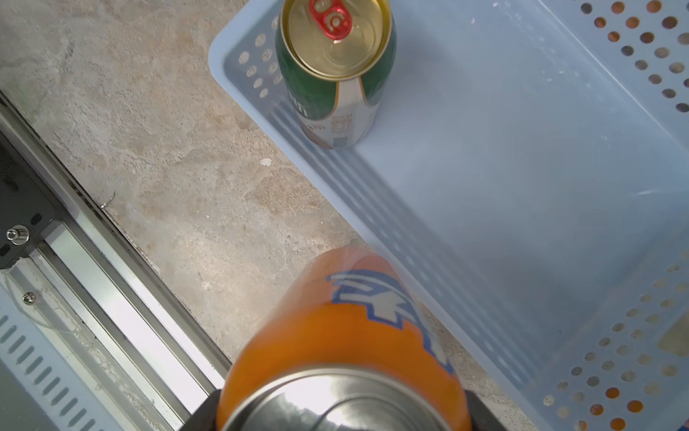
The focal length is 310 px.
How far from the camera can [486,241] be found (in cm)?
26.6

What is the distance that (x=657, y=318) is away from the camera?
22.4 cm

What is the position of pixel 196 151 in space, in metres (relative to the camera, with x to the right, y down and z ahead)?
(-0.130, -0.052, 0.275)

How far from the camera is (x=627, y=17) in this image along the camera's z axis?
0.24m

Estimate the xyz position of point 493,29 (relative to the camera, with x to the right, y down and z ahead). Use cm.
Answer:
(12.7, -14.8, 27.6)

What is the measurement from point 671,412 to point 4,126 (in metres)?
0.53

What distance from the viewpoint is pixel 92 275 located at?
26.8 centimetres

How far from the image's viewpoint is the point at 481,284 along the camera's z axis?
0.26 metres

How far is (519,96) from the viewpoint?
0.27m

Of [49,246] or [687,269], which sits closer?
[687,269]

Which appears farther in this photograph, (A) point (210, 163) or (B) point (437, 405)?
(A) point (210, 163)

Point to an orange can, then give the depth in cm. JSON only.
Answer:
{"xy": [342, 315], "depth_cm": 8.0}

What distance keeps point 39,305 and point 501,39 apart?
0.45m

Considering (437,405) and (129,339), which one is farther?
(129,339)

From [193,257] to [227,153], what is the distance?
0.09 meters

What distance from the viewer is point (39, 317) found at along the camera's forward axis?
26.3 cm

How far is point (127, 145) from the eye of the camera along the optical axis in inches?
10.86

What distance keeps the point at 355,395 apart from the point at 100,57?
34.8 centimetres
